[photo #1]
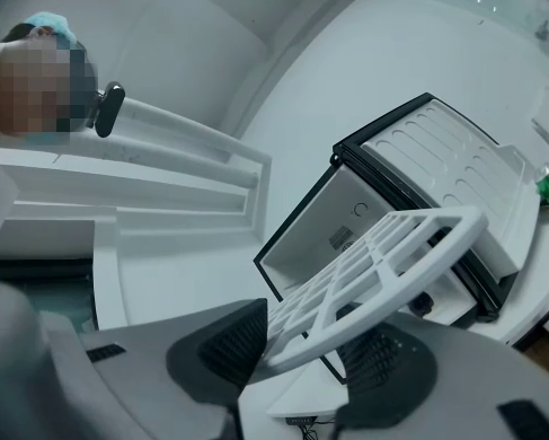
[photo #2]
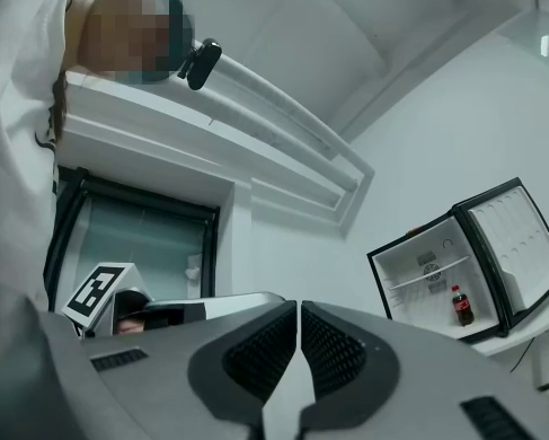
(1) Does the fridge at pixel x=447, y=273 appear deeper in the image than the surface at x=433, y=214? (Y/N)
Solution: N
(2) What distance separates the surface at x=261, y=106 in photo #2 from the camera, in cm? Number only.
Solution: 176.1
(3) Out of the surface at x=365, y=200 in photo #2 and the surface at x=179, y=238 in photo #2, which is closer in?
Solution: surface at x=179, y=238 in photo #2
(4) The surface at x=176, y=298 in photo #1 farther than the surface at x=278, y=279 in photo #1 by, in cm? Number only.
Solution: 19.5
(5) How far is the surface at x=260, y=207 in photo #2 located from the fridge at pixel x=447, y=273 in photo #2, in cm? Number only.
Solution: 109.1
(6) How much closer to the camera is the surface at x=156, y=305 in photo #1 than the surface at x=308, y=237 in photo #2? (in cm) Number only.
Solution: 57.8
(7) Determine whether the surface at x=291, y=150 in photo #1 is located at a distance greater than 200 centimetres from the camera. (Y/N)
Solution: N
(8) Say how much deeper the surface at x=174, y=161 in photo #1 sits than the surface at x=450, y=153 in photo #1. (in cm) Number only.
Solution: 66.3
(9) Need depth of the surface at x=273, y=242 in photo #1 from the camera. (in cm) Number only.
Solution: 49.7
